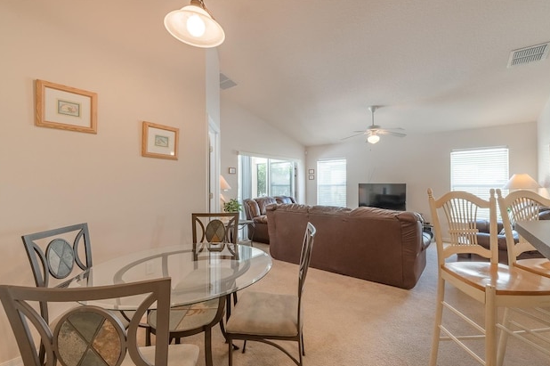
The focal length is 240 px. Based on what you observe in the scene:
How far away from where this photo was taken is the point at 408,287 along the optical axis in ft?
8.88

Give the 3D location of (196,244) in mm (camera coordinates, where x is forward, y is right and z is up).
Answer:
(2353, -765, -596)

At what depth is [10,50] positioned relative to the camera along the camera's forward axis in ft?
5.47

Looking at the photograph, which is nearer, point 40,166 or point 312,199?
point 40,166

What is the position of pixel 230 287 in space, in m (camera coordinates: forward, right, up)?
(1.36, -0.25, -0.59)

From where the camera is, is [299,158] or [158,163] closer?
[158,163]

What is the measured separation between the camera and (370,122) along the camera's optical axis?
531 centimetres

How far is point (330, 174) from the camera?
707cm

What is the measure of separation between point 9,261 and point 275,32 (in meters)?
3.24

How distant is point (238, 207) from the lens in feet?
16.2

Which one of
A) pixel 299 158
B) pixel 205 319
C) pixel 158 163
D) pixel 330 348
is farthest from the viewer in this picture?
pixel 299 158

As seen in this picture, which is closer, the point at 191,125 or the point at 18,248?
the point at 18,248

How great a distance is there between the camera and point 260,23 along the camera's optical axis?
9.32 ft

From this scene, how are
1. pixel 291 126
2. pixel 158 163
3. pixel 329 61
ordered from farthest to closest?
1. pixel 291 126
2. pixel 329 61
3. pixel 158 163

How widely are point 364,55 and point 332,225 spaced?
2269mm

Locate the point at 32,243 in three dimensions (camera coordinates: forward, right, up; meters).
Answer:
(1.41, -1.40, -0.35)

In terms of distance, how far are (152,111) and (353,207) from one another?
548 cm

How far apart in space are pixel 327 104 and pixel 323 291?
11.1 feet

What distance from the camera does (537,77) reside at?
3219mm

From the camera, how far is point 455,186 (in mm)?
5221

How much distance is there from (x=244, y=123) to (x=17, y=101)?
4012mm

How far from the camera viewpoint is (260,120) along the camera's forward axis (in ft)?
19.3

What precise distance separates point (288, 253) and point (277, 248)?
235mm
